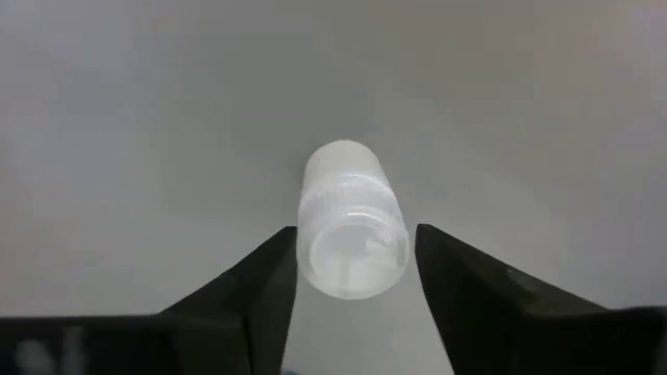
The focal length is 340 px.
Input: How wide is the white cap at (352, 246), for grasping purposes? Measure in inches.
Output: 1.2 in
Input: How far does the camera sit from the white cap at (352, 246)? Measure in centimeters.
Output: 9.8 cm
